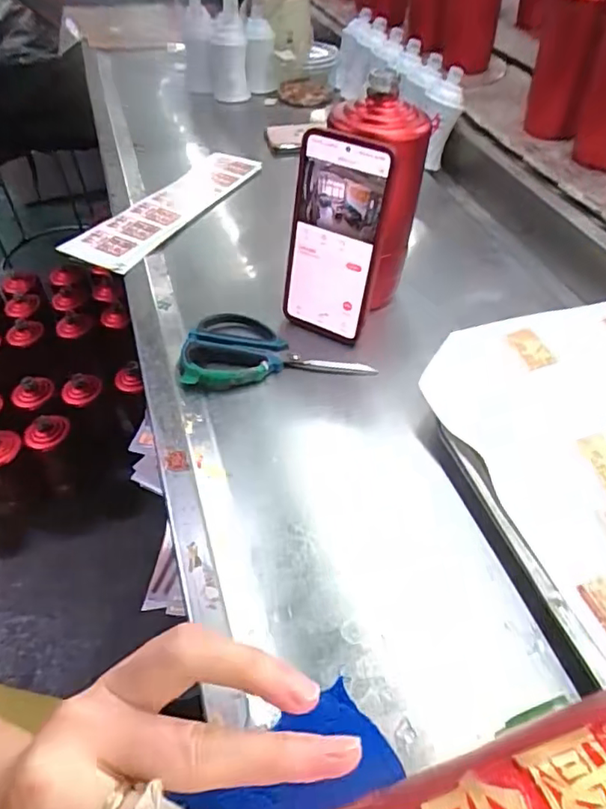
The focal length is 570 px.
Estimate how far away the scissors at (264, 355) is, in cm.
50.2
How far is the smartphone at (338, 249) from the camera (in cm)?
48.3
